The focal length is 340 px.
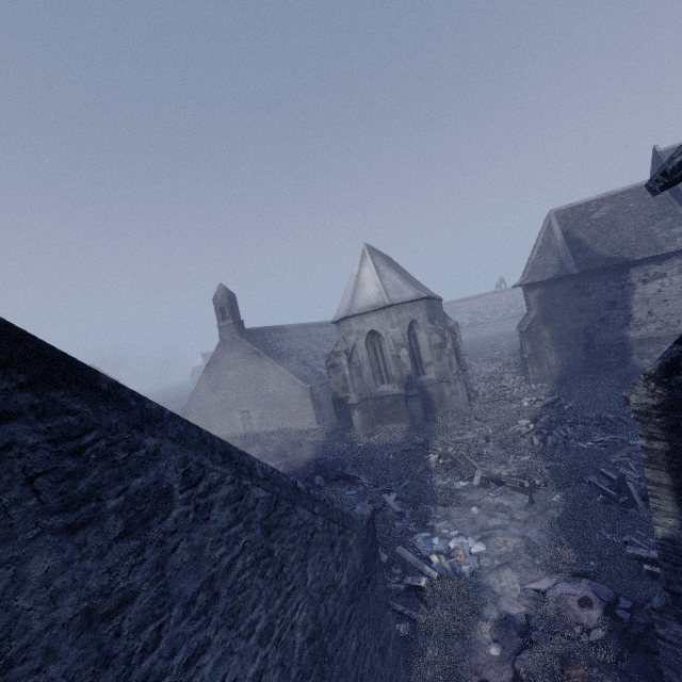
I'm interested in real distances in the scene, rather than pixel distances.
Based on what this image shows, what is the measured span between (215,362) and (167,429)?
2856cm

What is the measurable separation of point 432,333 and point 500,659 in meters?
16.7

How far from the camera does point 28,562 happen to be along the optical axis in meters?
2.01

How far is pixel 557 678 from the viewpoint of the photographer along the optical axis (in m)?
5.42

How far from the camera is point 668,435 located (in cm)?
372

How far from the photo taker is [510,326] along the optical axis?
68.8m

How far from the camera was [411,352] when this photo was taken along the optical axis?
21.2 metres

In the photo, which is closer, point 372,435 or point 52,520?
point 52,520

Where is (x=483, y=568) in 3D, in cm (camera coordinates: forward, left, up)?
(842, -351, -562)

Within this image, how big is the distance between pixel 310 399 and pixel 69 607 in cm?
2432

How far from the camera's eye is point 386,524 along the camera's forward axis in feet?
35.6

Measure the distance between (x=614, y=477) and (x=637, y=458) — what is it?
210 centimetres

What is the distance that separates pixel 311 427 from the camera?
2636cm

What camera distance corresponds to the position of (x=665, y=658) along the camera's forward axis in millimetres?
4188

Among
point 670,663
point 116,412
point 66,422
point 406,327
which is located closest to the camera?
point 66,422

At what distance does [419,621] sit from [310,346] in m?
29.3

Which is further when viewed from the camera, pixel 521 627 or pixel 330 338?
pixel 330 338

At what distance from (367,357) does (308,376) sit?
29.7 feet

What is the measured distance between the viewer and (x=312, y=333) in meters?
40.3

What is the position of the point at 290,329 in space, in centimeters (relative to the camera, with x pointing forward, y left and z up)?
(3747, 556, 123)

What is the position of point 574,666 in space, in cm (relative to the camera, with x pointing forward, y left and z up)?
(540, -371, -516)

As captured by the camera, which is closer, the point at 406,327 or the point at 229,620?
the point at 229,620

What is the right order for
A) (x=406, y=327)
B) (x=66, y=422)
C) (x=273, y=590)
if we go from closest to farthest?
(x=66, y=422) < (x=273, y=590) < (x=406, y=327)
